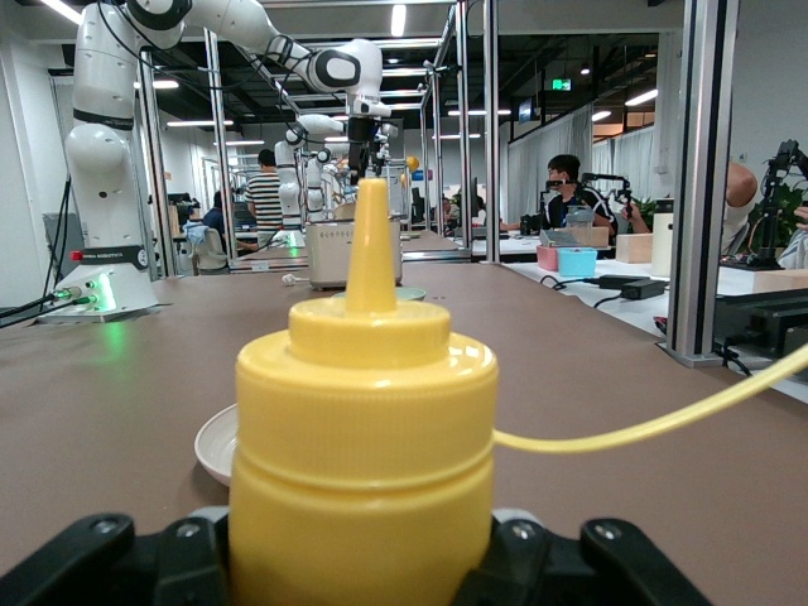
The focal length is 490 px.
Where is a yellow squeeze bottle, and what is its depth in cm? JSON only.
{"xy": [362, 467], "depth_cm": 8.7}
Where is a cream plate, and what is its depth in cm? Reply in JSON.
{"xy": [215, 445], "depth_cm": 39.6}
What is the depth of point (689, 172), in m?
0.57
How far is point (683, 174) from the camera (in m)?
0.58
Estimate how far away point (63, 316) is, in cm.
100.7
